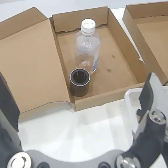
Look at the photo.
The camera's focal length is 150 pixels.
Q: How far apart, point to point, are the black cylinder at x=79, y=82 and the upright bottle at x=87, y=48? Reply in plain English.
A: It comes to 10.1 cm.
Q: How far apart, point to point, are the surface at x=109, y=95 and the surface at x=157, y=40? Reply in plain English.
A: It comes to 32.1 cm.
Q: How far apart, point to point, are the surface at x=99, y=134 and the surface at x=107, y=31? Reply in plain English.
A: It comes to 35.9 cm.
Q: How far apart, point to point, are the surface at x=64, y=151 and the surface at x=27, y=35? Reply in plain English.
A: It comes to 36.2 cm.
